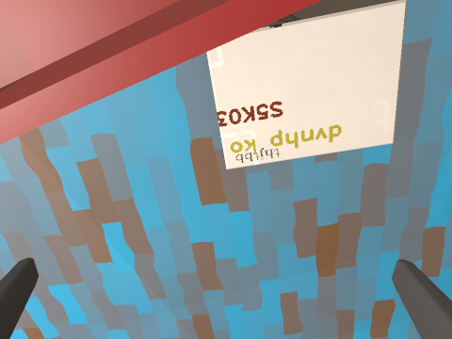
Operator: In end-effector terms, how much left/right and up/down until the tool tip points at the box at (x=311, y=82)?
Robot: right 0.033 metres and up 0.028 metres
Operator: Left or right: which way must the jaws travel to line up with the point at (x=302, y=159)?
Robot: right
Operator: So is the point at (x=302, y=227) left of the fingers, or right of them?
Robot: right
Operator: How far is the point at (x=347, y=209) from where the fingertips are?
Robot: ~0.147 metres
